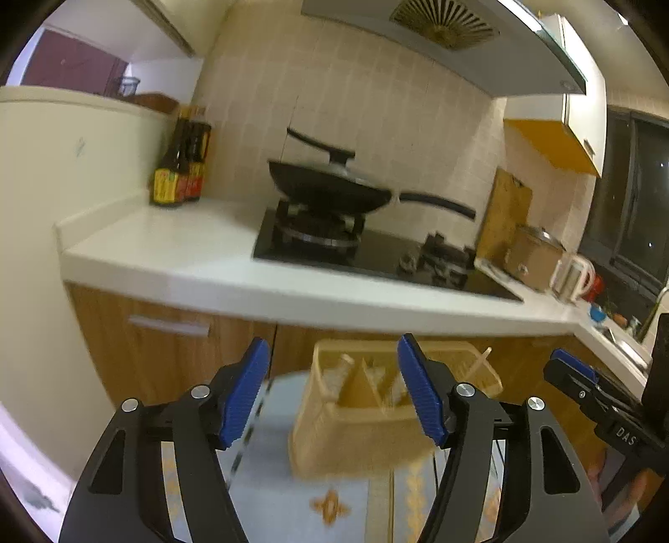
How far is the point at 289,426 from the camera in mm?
268

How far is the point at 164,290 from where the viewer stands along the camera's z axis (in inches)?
11.85

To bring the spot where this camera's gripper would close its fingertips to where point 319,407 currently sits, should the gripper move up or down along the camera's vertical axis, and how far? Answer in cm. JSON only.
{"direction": "down", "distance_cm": 5.7}

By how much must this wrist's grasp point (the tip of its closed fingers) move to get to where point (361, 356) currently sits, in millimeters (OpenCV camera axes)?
(24, 36, 88)

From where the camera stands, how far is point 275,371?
1.333ft

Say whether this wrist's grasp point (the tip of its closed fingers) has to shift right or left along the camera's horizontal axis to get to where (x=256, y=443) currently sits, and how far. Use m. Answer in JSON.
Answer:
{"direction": "left", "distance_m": 0.086}

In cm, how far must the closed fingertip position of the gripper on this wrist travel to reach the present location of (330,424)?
6.9

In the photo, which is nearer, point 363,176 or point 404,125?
point 363,176

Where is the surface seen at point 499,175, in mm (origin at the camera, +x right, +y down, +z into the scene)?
(773, -476, 951)

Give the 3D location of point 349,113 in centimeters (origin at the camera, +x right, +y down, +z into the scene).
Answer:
(5.5, -57.2, 76.6)

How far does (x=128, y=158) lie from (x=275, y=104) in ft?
1.70

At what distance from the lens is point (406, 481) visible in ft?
0.73

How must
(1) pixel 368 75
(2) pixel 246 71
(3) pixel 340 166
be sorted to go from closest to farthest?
(3) pixel 340 166, (2) pixel 246 71, (1) pixel 368 75

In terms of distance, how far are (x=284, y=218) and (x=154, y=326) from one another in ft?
1.32

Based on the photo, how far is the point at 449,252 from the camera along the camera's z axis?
728mm

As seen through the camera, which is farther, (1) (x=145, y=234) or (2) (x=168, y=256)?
(1) (x=145, y=234)

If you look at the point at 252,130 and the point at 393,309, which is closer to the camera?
the point at 393,309

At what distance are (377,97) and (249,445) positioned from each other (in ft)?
3.33

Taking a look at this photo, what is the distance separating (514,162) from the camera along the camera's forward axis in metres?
0.95

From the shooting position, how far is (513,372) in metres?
0.64

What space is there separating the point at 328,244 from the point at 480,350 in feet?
1.45

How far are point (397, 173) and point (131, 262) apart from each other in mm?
887

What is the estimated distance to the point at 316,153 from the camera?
81.2 cm

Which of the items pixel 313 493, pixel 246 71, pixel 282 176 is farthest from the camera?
pixel 246 71

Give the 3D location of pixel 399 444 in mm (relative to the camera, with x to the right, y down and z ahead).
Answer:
(59, 151, 190)

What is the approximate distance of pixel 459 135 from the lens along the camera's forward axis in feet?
2.82

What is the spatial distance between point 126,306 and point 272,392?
10.52 inches
